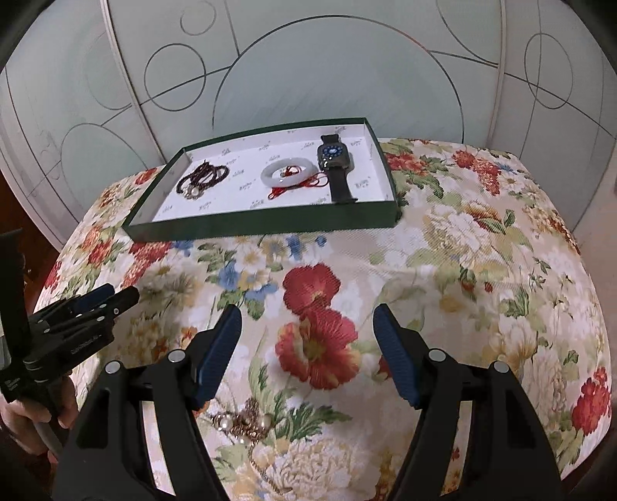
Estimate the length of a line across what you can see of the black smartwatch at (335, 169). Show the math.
Real size ≈ 3.4 cm
Opposite edges: (323, 171), (350, 167)
Size in pixels = √((350 − 323)² + (171 − 167)²) = 27 px
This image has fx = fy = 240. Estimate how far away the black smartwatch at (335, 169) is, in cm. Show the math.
Depth = focal length × real size / size in pixels = 240 × 3.4 / 27 = 30.2 cm
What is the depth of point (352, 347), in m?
0.155
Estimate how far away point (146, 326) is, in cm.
18.4
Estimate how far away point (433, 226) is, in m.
0.214
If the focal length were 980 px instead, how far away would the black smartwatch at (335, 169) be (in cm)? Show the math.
Depth = focal length × real size / size in pixels = 980 × 3.4 / 27 = 123.4 cm
